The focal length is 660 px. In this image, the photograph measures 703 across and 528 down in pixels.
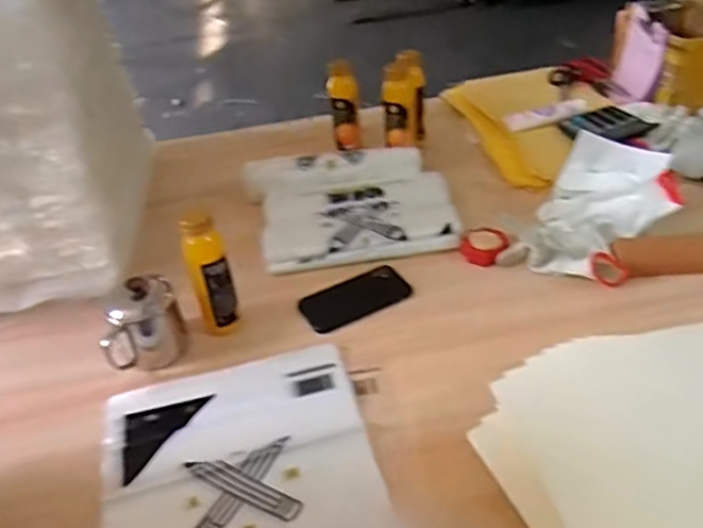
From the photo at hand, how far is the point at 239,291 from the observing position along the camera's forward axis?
88.6 centimetres

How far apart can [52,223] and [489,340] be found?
580 millimetres

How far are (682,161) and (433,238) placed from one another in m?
0.427

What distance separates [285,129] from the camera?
121.3 cm

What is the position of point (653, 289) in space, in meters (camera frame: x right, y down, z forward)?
(0.391, 0.032, 0.851)

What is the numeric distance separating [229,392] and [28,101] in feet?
1.315

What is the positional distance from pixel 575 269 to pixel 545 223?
11.5 cm

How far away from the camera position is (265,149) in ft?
3.986

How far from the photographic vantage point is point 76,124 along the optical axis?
2.594ft

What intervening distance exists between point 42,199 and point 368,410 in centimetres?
48.4

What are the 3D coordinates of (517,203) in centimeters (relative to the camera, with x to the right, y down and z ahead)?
(25.7, -9.3, 101.7)

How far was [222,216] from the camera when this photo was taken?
1.088 m

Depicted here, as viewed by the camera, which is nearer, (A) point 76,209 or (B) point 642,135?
(A) point 76,209

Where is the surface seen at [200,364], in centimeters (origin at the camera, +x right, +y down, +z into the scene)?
(-18.5, 12.3, 80.6)

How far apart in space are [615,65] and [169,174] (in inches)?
35.11

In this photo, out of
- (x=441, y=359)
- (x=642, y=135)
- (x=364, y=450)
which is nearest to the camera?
(x=364, y=450)

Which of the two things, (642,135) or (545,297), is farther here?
(642,135)

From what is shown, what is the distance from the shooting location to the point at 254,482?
0.678m

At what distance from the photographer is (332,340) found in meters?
0.845

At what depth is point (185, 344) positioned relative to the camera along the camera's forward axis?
0.843 meters

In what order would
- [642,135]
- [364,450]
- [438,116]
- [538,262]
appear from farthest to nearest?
[438,116] → [642,135] → [538,262] → [364,450]

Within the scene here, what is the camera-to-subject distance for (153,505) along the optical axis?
66.9cm

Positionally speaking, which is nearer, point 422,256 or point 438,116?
point 422,256
